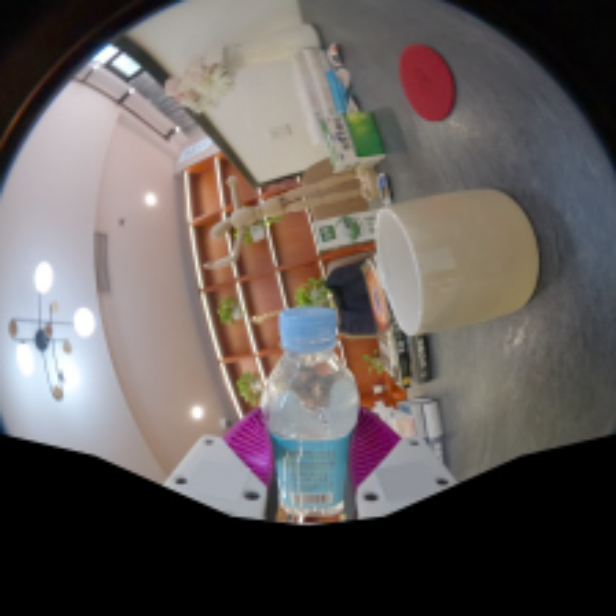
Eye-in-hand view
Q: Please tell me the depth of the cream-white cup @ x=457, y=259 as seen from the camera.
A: around 0.10 metres
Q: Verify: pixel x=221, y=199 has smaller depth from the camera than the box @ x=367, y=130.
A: nope
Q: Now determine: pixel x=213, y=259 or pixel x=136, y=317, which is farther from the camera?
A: pixel x=213, y=259
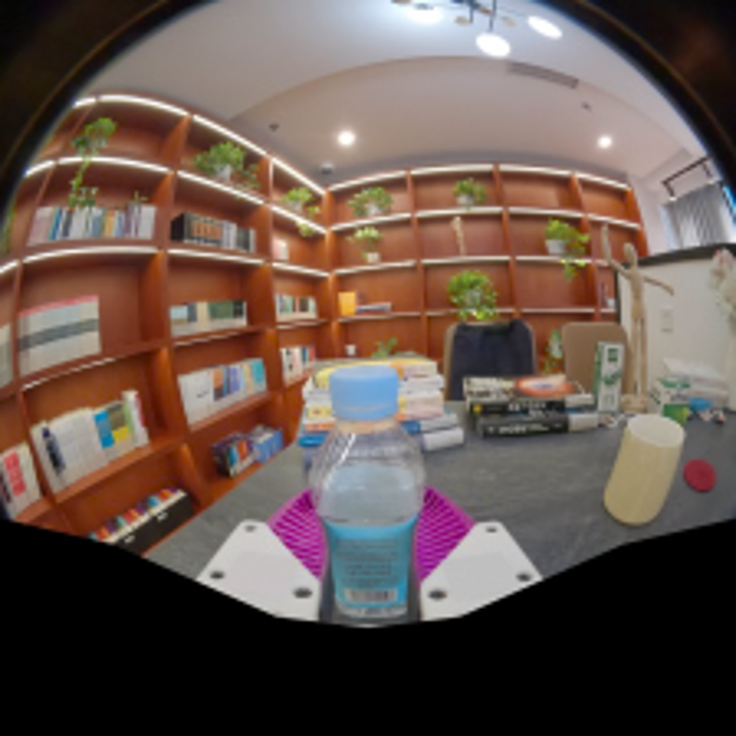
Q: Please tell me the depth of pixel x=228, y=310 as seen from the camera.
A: around 1.54 metres
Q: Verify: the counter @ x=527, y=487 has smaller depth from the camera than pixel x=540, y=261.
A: yep
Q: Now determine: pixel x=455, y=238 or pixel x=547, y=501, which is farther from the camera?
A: pixel x=455, y=238
